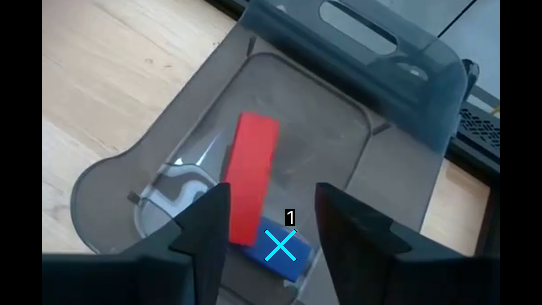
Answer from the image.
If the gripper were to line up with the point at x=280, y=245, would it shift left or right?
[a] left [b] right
[b]
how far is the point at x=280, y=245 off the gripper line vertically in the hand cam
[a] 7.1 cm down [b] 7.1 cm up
[a]
